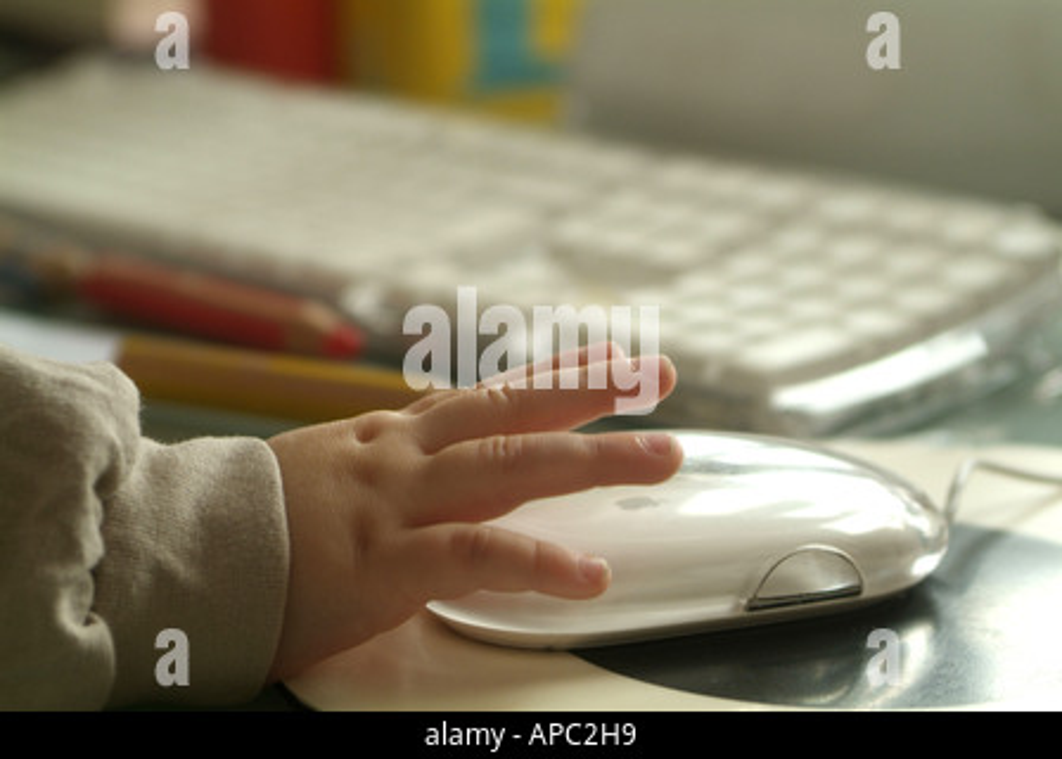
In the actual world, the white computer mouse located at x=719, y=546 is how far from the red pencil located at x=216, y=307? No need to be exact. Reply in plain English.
227 mm
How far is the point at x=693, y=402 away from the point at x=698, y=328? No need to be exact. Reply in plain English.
It's about 34 mm.
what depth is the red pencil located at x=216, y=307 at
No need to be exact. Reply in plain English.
It's roughly 717 mm from the lens.
